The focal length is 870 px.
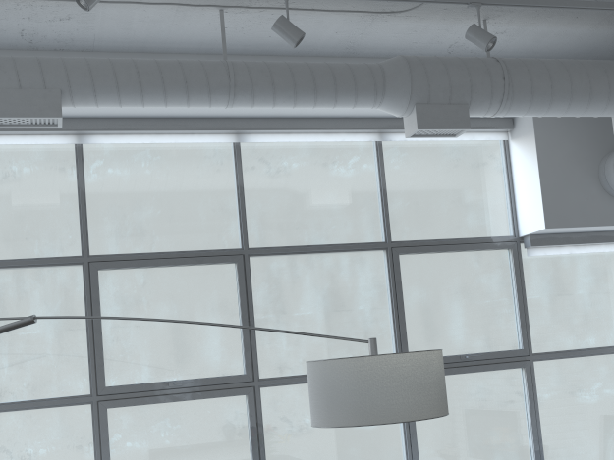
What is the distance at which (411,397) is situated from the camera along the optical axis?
2507 millimetres

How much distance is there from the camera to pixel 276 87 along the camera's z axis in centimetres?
426

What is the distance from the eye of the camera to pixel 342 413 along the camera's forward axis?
252 cm

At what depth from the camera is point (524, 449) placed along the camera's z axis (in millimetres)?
24969

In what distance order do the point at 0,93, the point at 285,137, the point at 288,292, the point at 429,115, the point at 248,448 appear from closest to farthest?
the point at 0,93 → the point at 429,115 → the point at 285,137 → the point at 248,448 → the point at 288,292

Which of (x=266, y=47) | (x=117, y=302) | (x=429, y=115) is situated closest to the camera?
(x=429, y=115)

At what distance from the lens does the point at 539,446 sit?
17.8 ft

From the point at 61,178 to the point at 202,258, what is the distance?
620 inches

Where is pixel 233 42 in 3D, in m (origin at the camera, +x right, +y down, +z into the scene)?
(-0.40, -1.01, 4.79)

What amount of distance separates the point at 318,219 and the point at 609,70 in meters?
19.2

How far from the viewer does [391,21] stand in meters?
4.67

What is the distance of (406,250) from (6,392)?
43.5 ft

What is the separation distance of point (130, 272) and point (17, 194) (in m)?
3.07

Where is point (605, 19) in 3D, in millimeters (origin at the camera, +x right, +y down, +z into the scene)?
(1666, -1175, 4902)

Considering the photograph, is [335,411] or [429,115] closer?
[335,411]

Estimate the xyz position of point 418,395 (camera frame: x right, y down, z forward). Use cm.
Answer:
(33, 49, 252)

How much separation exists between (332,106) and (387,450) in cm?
1997

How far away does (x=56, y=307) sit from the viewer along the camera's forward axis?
17.9 meters

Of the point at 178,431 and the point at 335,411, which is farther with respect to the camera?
the point at 178,431

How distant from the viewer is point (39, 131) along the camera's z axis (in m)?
4.83

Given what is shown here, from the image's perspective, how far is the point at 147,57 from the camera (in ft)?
15.9

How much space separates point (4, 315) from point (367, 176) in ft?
38.2

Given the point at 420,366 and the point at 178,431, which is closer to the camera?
the point at 420,366
